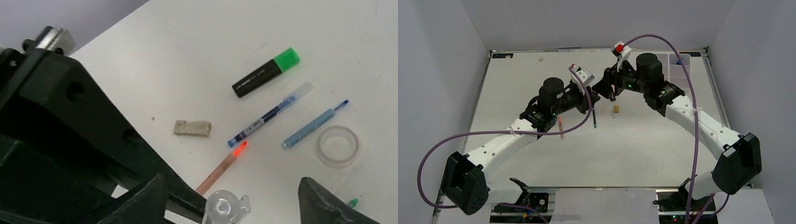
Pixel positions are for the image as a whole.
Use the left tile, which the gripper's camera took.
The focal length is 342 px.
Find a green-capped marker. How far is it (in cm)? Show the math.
Position in the image: (266, 72)
Opposite edges: (234, 93), (297, 53)
Span in pixels = √((297 − 234)² + (93 − 53)²) = 75 px
True span ≈ 10.8 cm
Distance = focal length × true span / span in pixels = 342 × 10.8 / 75 = 49.2 cm
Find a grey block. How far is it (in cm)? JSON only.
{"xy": [192, 128], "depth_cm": 49.7}
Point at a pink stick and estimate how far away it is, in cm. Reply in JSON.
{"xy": [222, 170], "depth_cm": 45.9}
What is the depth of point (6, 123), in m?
0.116
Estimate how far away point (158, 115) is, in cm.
53.5
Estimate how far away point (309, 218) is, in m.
0.124
